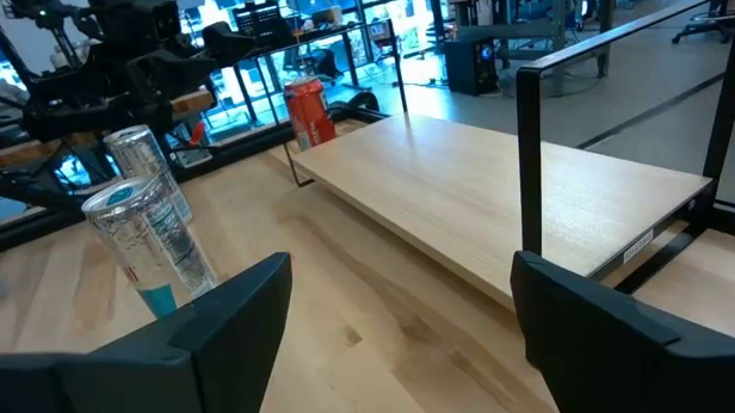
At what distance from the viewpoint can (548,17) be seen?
3.006 metres

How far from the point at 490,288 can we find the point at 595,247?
0.252 ft

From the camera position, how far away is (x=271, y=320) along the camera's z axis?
0.088 metres

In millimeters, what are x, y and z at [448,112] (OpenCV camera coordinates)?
(580, -674, 2783)

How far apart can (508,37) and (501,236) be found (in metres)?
3.206

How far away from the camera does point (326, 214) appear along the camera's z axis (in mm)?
425

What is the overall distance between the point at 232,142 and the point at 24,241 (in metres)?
0.334

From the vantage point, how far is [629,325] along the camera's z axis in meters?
0.069

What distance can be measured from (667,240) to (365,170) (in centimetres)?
27.3

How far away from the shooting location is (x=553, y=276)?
91mm

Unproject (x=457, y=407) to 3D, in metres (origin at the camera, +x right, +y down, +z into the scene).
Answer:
(0.051, 0.113, 0.216)

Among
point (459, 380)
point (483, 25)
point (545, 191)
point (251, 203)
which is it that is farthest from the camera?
point (483, 25)

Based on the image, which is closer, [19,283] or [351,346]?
[351,346]

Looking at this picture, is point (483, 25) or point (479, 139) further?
point (483, 25)

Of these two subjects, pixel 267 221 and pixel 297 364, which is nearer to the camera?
pixel 297 364

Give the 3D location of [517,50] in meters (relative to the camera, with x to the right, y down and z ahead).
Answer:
(1.274, -1.323, 3.266)

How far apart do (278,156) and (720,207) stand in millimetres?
532

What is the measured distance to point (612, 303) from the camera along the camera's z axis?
0.249 ft

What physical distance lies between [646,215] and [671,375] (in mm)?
255

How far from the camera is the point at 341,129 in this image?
0.717m

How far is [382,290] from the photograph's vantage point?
30.8 centimetres

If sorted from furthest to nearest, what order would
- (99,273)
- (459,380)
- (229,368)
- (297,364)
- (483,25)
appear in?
1. (483,25)
2. (99,273)
3. (297,364)
4. (459,380)
5. (229,368)

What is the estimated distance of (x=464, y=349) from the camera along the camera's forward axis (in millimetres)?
247
